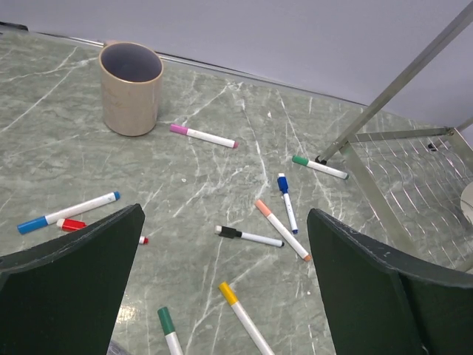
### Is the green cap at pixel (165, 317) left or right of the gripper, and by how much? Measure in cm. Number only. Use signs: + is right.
-7.9

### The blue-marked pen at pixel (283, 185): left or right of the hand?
right

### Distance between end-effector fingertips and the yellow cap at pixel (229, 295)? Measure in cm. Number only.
27.0

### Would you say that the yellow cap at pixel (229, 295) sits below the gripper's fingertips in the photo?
yes

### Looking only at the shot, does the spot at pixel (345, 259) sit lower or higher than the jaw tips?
lower

